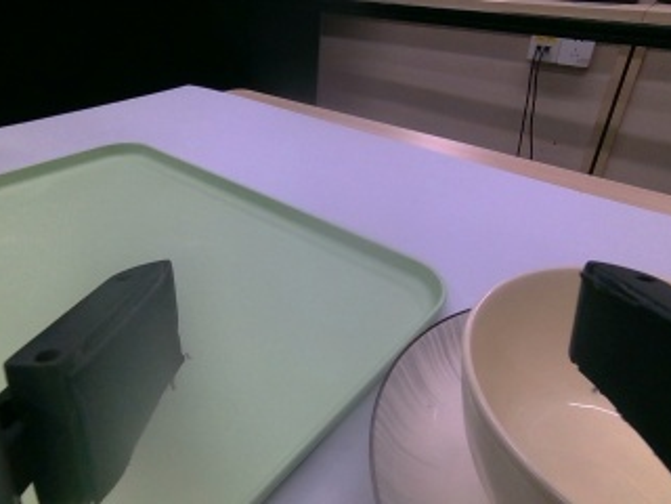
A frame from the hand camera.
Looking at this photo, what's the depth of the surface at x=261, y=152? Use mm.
479 mm
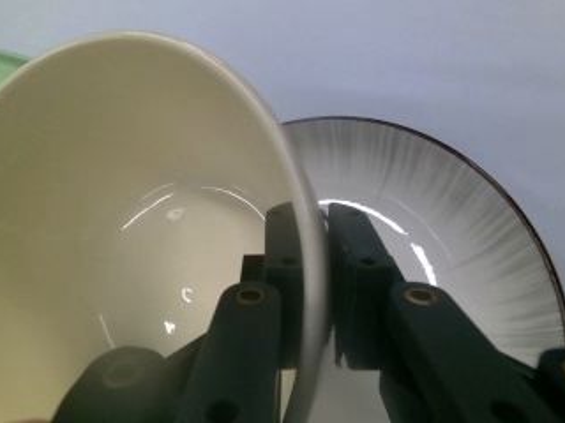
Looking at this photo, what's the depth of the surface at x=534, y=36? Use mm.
194 mm
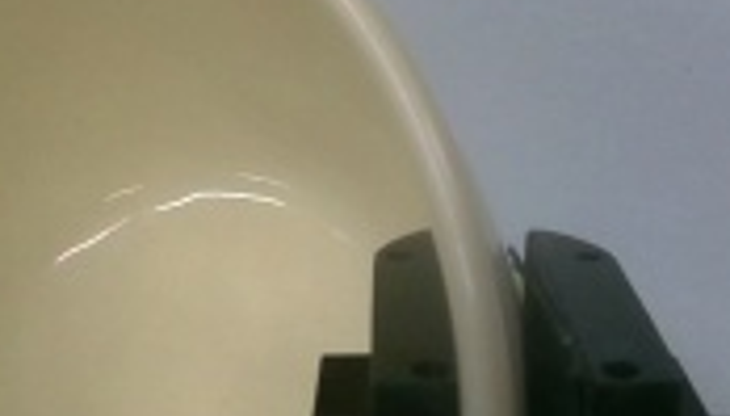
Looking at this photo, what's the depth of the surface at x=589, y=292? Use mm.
86 mm
